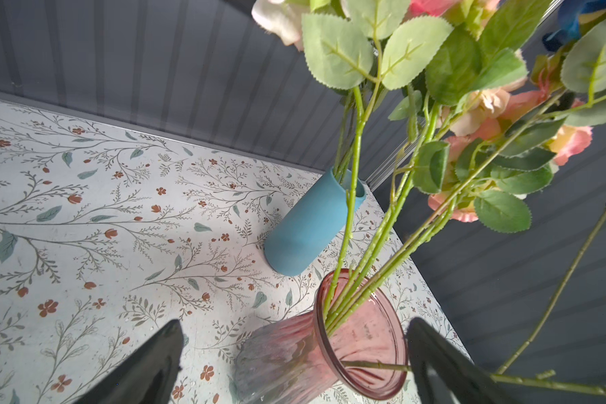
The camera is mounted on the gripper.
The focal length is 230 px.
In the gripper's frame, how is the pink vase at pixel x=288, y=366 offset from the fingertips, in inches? It's 0.2 inches to the left, 6.5 inches down and 3.0 inches forward in the gripper's frame.
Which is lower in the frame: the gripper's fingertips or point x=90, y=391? In the frame, point x=90, y=391 appears lower than the gripper's fingertips.
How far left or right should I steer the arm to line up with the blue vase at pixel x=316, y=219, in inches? Close to 1.4 inches to the right.
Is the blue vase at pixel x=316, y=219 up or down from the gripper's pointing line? Go down.
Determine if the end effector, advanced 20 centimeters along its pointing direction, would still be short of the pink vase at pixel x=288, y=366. No
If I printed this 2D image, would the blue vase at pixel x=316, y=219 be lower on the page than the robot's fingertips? No.
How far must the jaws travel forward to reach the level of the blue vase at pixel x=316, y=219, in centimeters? That'd be 24.6 centimeters.
